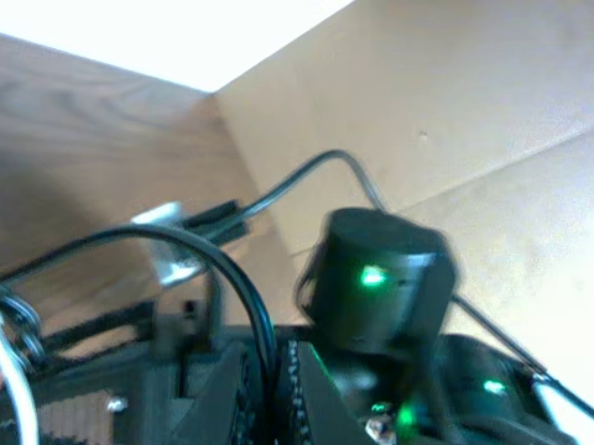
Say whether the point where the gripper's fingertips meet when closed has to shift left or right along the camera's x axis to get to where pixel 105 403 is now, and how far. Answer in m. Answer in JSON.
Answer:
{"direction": "left", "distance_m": 0.073}

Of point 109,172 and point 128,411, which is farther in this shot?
point 109,172

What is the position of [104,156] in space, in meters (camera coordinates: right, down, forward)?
(-0.243, -0.084, 0.492)

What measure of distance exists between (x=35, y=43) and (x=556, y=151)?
0.835m

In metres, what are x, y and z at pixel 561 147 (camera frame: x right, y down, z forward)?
(0.471, -0.134, 0.745)

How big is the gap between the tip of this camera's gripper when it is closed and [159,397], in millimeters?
95

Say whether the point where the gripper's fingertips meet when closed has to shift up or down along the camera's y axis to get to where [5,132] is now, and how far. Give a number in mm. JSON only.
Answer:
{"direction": "up", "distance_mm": 122}

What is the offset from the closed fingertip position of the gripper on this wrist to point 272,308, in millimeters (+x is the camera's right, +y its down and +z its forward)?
(-39, 126, 651)

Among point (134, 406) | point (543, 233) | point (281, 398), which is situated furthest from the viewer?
point (543, 233)

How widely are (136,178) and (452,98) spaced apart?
592mm

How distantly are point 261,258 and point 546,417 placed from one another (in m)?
0.599

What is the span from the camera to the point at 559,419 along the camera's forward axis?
0.238 meters

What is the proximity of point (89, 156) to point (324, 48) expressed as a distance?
0.542 m

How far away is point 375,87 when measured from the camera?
80.9 centimetres

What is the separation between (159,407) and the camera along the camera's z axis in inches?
6.46

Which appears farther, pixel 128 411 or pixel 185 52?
pixel 185 52

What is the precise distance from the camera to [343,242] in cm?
19.2

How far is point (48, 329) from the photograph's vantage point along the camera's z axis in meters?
0.335

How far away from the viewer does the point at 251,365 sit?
0.085 meters

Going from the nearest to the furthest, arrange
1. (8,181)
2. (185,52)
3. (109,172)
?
(8,181) → (109,172) → (185,52)

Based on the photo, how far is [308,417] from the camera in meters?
0.063

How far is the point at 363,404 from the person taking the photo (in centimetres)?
22.2

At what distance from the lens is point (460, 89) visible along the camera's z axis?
0.770 metres

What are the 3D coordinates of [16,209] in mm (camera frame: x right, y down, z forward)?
(-258, -12, 351)

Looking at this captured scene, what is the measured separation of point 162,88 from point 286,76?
10.74 inches

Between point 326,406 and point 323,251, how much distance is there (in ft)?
0.450

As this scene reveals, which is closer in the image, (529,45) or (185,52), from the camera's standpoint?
(185,52)
